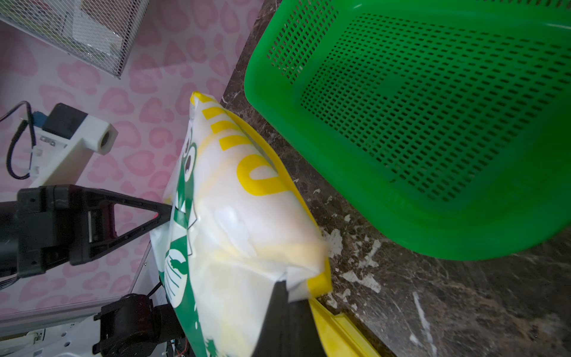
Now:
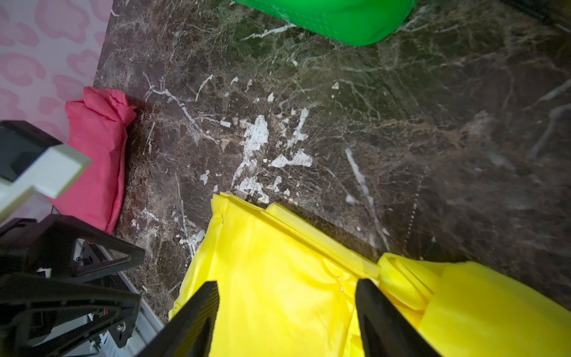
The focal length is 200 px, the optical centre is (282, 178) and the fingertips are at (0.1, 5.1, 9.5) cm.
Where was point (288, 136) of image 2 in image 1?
[359, 258]
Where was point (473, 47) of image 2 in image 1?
[546, 252]
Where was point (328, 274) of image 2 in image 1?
out of view
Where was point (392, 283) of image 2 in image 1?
out of view
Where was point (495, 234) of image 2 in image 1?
out of view
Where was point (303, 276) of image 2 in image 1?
out of view
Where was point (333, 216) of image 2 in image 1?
[396, 347]
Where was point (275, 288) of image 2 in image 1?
out of view
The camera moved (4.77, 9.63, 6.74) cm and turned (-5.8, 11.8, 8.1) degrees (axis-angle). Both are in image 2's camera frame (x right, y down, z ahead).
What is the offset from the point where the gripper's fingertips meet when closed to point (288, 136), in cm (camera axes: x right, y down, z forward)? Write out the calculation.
Same point in image 1: (359, 258)
Lens distortion: small, but non-square pixels can throw off triangulation
Depth: about 20.8 cm
Right of the camera: about 0.5 cm
Down from the camera: about -4.0 cm
Offset = (right, down, depth) - fingertips = (0.5, -4.0, 20.8) - (0.1, 5.1, 9.5) = (0.4, -9.1, 11.3) cm
Between the fingers? no
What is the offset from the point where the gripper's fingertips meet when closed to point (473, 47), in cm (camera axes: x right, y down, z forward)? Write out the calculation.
Same point in image 1: (546, 252)
Lens distortion: small, but non-square pixels can throw off triangulation
Depth: about 14.4 cm
Right of the camera: about 13.8 cm
Down from the camera: about -8.8 cm
Offset = (right, down, depth) - fingertips = (13.8, -8.8, 14.4) - (0.1, 5.1, 9.5) = (13.7, -13.9, 4.9) cm
Between the fingers? no
